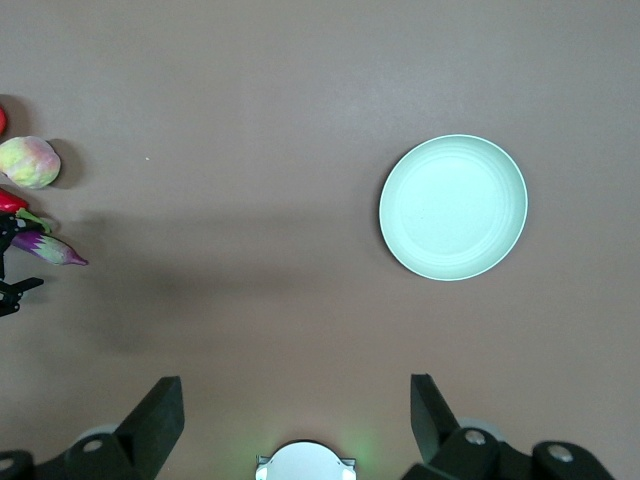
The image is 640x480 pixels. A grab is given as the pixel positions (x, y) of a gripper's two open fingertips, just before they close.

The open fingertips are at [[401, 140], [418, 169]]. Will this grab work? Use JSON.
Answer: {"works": true}

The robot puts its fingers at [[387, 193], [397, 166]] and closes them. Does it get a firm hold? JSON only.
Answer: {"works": false, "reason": "too_narrow"}

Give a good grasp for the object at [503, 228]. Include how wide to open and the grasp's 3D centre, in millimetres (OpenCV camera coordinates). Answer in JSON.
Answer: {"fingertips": [[411, 275], [426, 250]], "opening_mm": 48, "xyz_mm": [155, 35, 623]}

